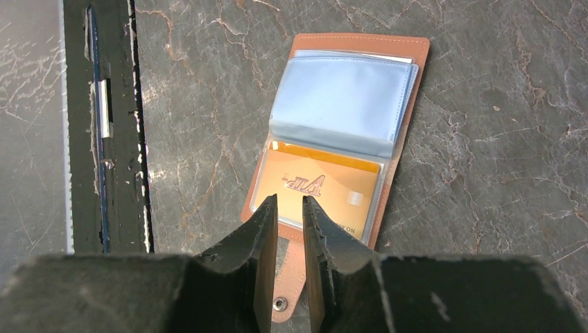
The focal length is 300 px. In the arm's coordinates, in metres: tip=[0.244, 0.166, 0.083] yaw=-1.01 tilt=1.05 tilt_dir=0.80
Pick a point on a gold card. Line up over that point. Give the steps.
Gold card: at (303, 171)
Spot straight below the gripper: (330, 201)
Gap right in the picture ≈ -0.017 m
Gap up in the picture ≈ 0.021 m
Picture right, in the arm's axes = (cos(yaw), sin(yaw)) = (cos(-1.01), sin(-1.01)) = (0.532, -0.847)
Picture up, in the arm's axes = (-sin(yaw), cos(yaw)) = (0.847, 0.532)
Move = gap right × picture right + gap up × picture up = -0.017 × (0.532, -0.847) + 0.021 × (0.847, 0.532) = (0.009, 0.026) m
Goal = tip + move = (0.244, 0.166) + (0.009, 0.026) = (0.253, 0.192) m
Distance to move = √(0.009² + 0.026²) = 0.028 m
Lined up already (within 0.02 m)? 0.028 ≥ 0.02, so no
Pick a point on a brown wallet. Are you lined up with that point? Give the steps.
Brown wallet: at (409, 48)
Spot straight below the gripper: (330, 201)
Gap right in the picture ≈ 0.059 m
Gap up in the picture ≈ 0.103 m
Picture right, in the arm's axes = (cos(yaw), sin(yaw)) = (cos(-1.01), sin(-1.01)) = (0.532, -0.847)
Picture up, in the arm's axes = (-sin(yaw), cos(yaw)) = (0.847, 0.532)
Move = gap right × picture right + gap up × picture up = 0.059 × (0.532, -0.847) + 0.103 × (0.847, 0.532) = (0.119, 0.005) m
Goal = tip + move = (0.244, 0.166) + (0.119, 0.005) = (0.363, 0.171) m
Distance to move = √(0.119² + 0.005²) = 0.119 m
Lined up (within 0.02 m)? 0.119 ≥ 0.02, so no
